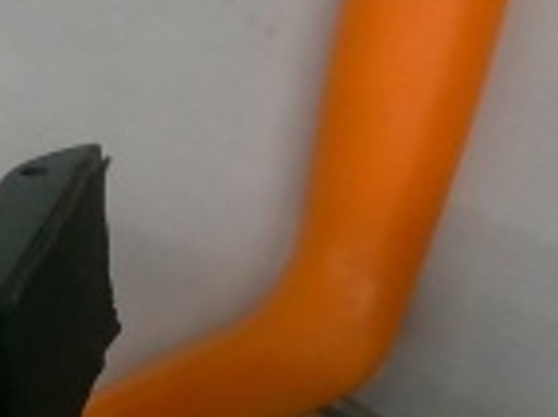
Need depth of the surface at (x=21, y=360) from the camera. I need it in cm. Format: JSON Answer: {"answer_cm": 7.1}
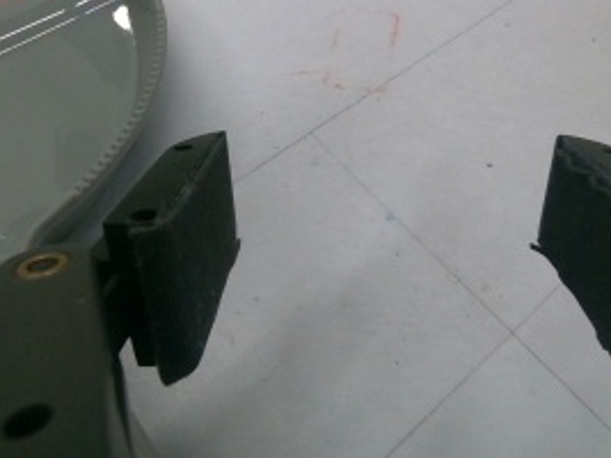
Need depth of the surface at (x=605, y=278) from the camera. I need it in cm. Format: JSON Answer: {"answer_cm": 8.1}
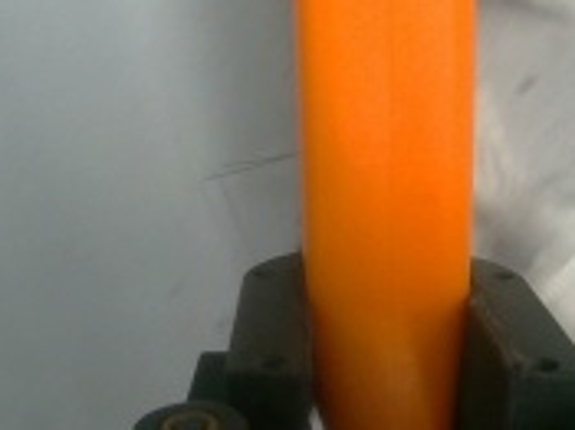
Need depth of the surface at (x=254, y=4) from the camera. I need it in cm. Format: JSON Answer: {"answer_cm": 16.4}
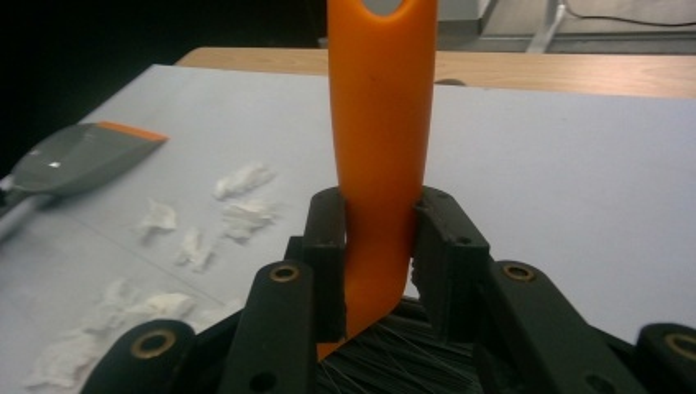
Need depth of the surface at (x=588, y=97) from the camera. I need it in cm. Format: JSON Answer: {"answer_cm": 31.3}
